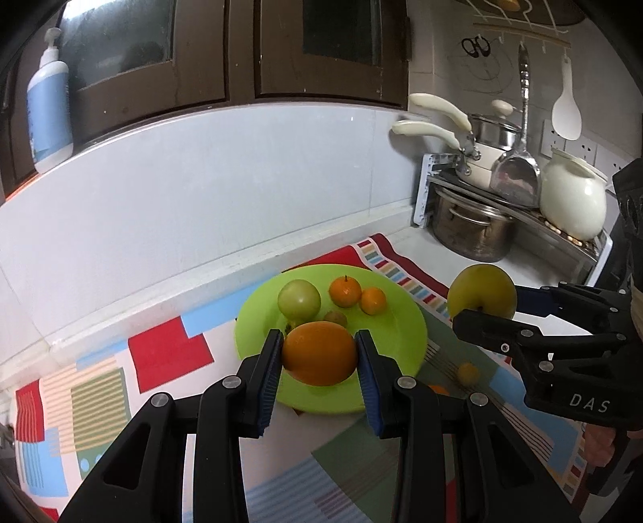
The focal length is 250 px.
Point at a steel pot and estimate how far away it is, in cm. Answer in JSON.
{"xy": [470, 231], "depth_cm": 39.0}
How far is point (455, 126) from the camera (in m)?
0.387
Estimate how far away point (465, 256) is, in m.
0.422
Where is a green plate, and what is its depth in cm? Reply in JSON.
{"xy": [396, 342], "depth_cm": 26.3}
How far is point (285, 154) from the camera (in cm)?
29.4
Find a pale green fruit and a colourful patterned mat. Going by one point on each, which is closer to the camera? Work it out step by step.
Pale green fruit: at (299, 299), depth ≈ 27.6 cm
Colourful patterned mat: at (169, 356), depth ≈ 24.7 cm
Compare the depths: 24.7 < 27.6
Answer: colourful patterned mat
